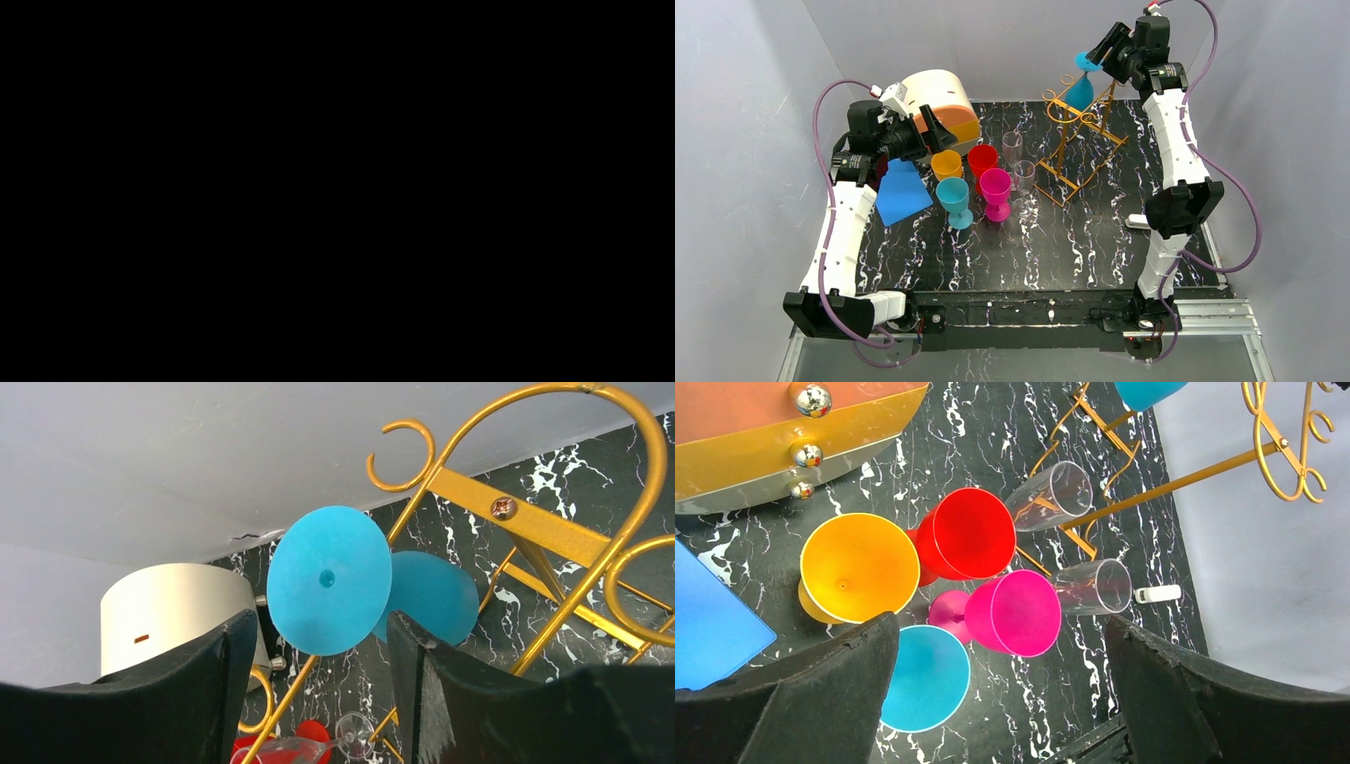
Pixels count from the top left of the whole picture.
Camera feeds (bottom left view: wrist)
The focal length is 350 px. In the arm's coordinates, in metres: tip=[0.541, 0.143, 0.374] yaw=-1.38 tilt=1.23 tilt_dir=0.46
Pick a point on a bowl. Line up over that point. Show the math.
Bowl: at (434, 597)
Spot straight below the gripper: (341, 621)
Gap right in the image ≈ 0.015 m
Gap up in the image ≈ 0.024 m
Image right, in the arm's axes = (cos(yaw), sin(yaw)) = (cos(-1.38), sin(-1.38)) = (0.190, -0.982)
Image up, in the arm's axes = (-sin(yaw), cos(yaw)) = (0.982, 0.190)
Move = gap right × image right + gap up × image up = 0.015 × (0.190, -0.982) + 0.024 × (0.982, 0.190) = (0.026, -0.010) m
New position = tip + move = (0.541, 0.143) + (0.026, -0.010) = (0.567, 0.133) m
Distance to move = √(0.026² + (-0.010)²) = 0.028 m
Lined up before the move (within 0.02 m)? 0.028 ≥ 0.02, so no
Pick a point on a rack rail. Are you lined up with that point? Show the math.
Rack rail: at (549, 529)
Spot straight below the gripper: (341, 621)
Gap right in the image ≈ 0.088 m
Gap up in the image ≈ 0.025 m
Image right, in the arm's axes = (cos(yaw), sin(yaw)) = (cos(-1.38), sin(-1.38)) = (0.190, -0.982)
Image up, in the arm's axes = (-sin(yaw), cos(yaw)) = (0.982, 0.190)
Move = gap right × image right + gap up × image up = 0.088 × (0.190, -0.982) + 0.025 × (0.982, 0.190) = (0.041, -0.082) m
New position = tip + move = (0.541, 0.143) + (0.041, -0.082) = (0.582, 0.061) m
Distance to move = √(0.041² + (-0.082)²) = 0.092 m
Lined up (within 0.02 m)? 0.092 ≥ 0.02, so no
